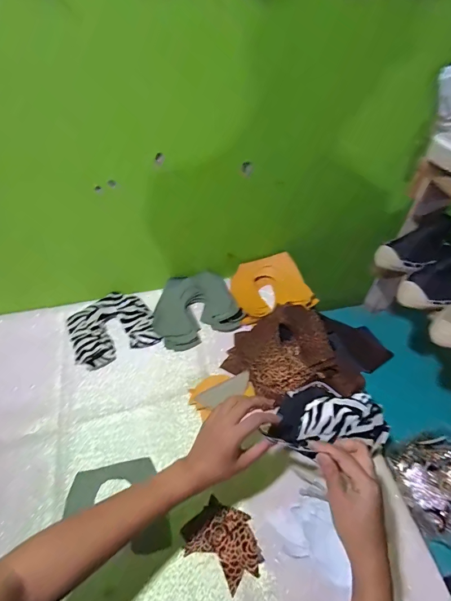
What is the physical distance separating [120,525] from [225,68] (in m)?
0.657

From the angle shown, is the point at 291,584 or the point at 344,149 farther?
the point at 344,149

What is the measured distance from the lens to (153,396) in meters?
0.608

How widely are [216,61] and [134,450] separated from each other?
0.645 meters

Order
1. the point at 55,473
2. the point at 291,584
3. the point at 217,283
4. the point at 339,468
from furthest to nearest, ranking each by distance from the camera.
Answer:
the point at 217,283 > the point at 55,473 > the point at 291,584 > the point at 339,468

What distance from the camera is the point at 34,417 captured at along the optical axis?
581mm

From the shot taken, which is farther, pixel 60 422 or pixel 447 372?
pixel 447 372

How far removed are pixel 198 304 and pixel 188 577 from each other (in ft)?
1.513

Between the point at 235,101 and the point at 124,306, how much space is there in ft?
1.497

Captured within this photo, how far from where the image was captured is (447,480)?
0.584m

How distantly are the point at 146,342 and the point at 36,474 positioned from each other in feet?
0.906

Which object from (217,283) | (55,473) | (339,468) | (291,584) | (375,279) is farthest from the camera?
(375,279)

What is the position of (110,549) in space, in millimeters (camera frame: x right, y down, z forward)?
(-119, 259, 349)

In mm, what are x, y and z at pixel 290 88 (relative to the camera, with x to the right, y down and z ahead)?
(116, -382, 606)

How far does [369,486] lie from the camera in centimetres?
34.5

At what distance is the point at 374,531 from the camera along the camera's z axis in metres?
0.335

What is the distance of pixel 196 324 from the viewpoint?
0.701 meters

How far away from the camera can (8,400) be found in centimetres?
60.0

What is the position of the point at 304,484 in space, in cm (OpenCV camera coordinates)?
(11.8, 27.6, 50.4)

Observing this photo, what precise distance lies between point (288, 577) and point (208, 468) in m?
0.206

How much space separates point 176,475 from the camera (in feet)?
1.273

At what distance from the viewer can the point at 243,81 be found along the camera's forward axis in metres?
0.577

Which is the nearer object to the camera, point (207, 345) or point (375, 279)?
point (207, 345)
